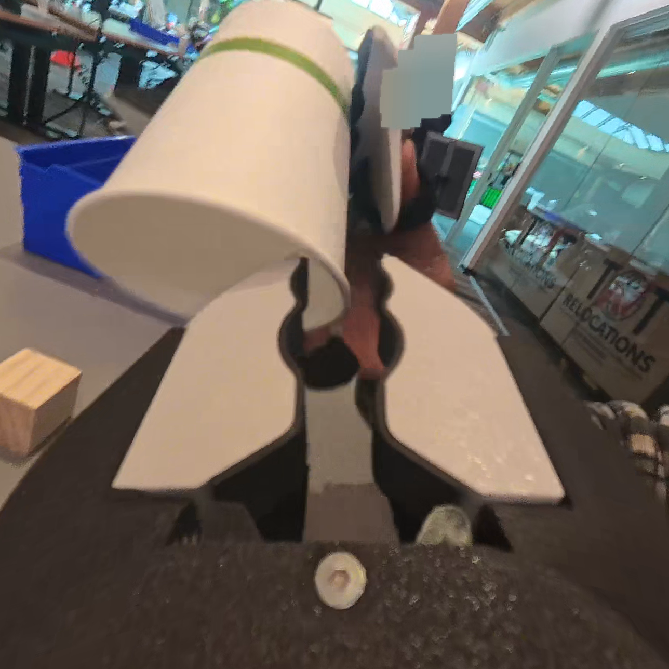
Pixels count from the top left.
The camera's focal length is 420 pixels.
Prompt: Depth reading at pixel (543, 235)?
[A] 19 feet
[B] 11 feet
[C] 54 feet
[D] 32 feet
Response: B

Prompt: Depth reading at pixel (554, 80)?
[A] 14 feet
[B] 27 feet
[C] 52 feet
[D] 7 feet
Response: A

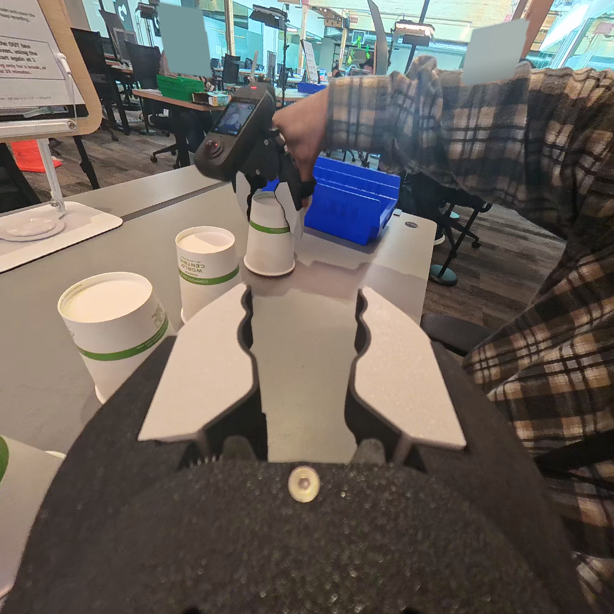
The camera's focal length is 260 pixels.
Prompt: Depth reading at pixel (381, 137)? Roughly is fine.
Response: 1 foot

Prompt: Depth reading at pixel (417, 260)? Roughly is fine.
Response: 2 feet

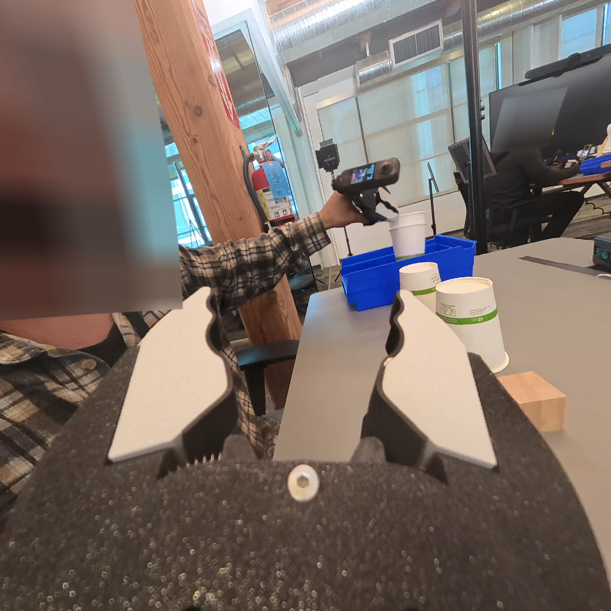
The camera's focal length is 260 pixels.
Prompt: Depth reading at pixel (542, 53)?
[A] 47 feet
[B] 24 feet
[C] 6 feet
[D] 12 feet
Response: D

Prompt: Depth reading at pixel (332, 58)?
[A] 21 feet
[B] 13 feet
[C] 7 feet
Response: B

